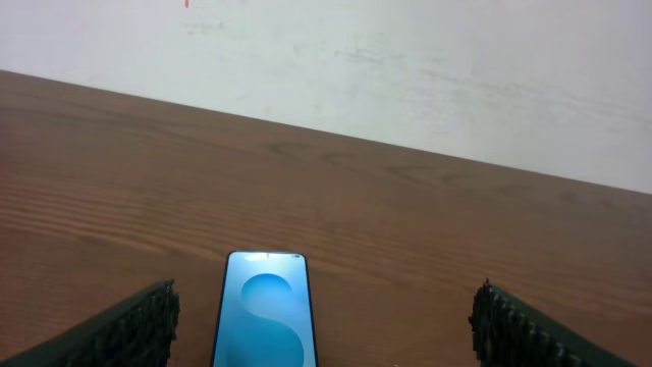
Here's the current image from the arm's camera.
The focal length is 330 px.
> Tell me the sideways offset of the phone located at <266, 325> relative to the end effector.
Left 4.8 cm
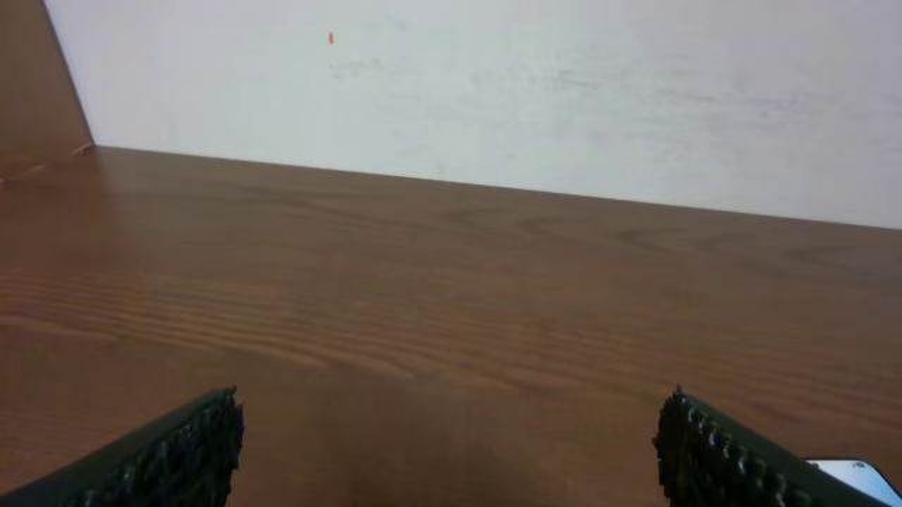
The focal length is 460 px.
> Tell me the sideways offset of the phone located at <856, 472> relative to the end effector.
Right 23.8 cm
